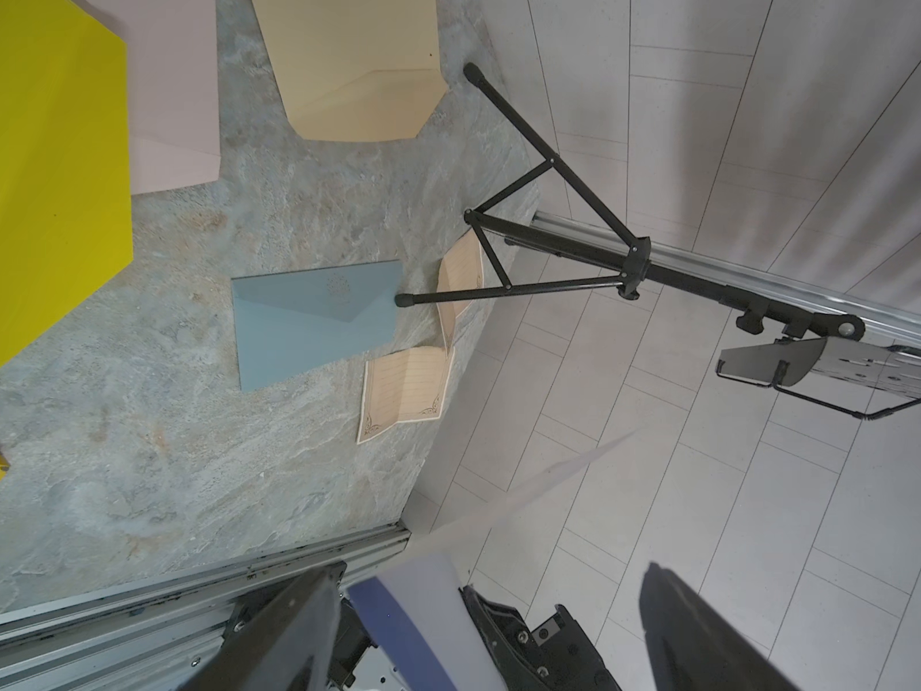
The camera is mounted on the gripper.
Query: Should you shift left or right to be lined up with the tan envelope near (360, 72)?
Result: Left.
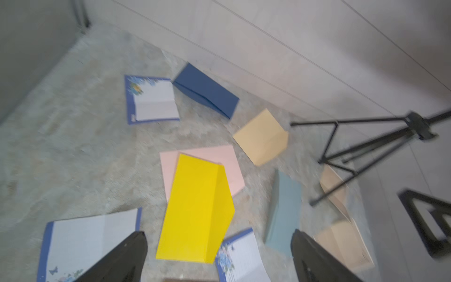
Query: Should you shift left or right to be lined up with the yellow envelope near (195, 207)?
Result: Left.
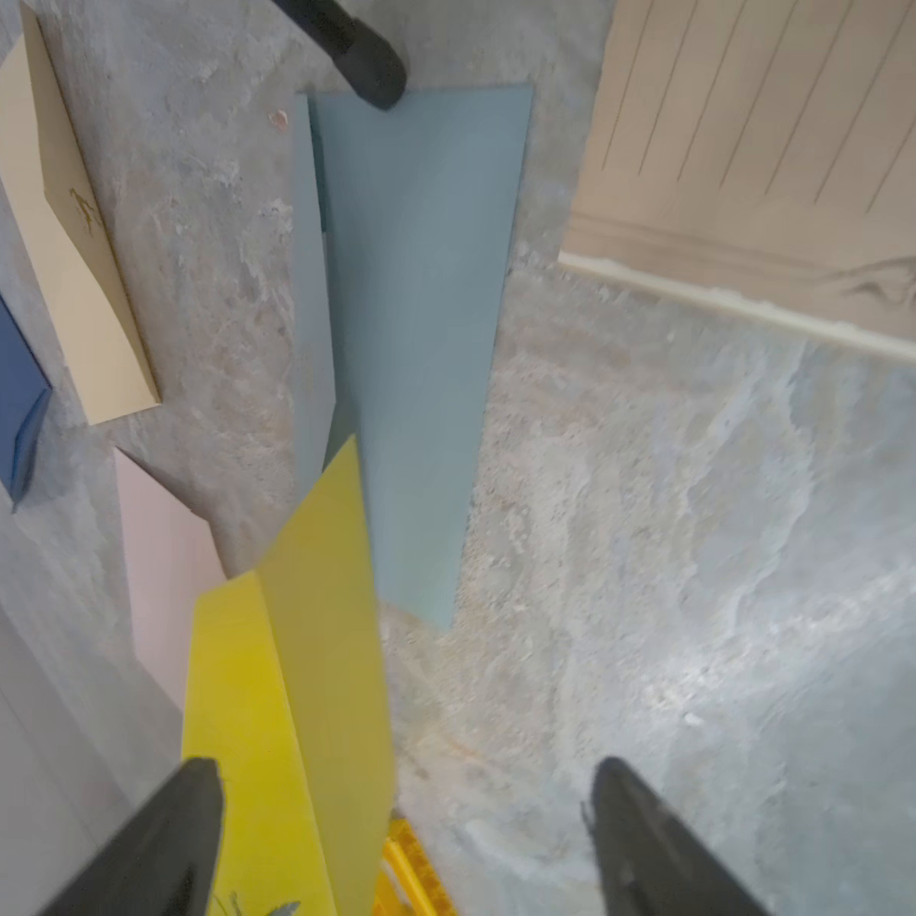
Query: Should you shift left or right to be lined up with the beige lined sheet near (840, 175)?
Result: Right.
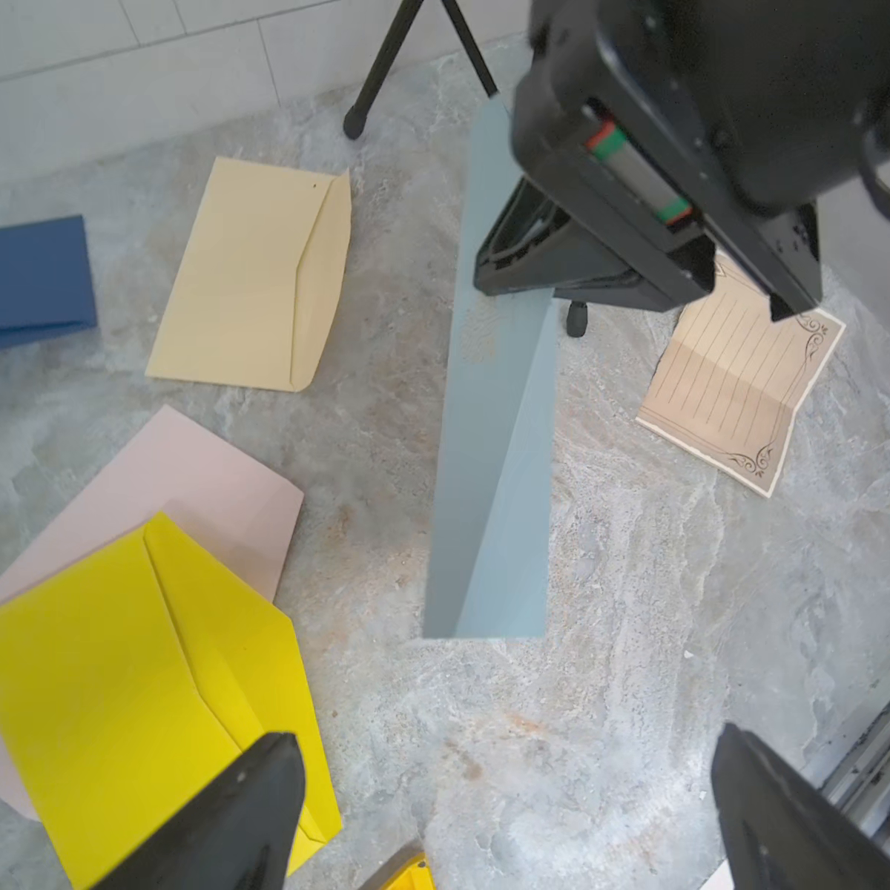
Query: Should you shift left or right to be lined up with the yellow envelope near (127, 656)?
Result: Left.
